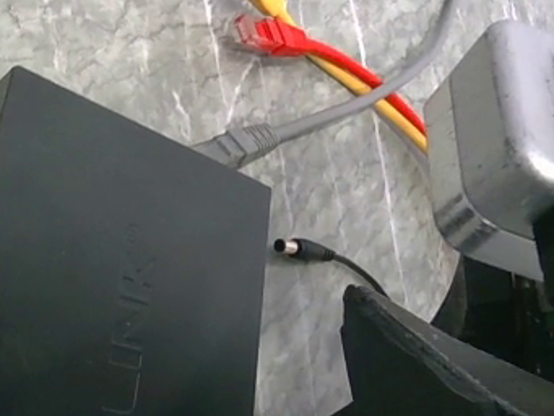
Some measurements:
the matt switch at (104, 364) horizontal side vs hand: Left
